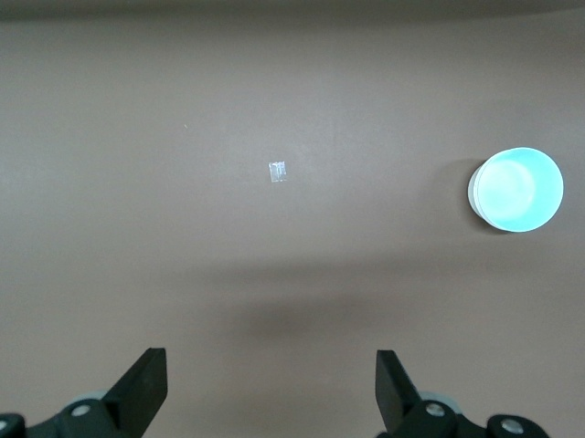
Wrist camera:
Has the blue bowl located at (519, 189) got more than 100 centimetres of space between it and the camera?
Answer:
no
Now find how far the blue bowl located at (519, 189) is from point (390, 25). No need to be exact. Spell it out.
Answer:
thirty-two centimetres
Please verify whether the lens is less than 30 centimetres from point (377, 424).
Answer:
no
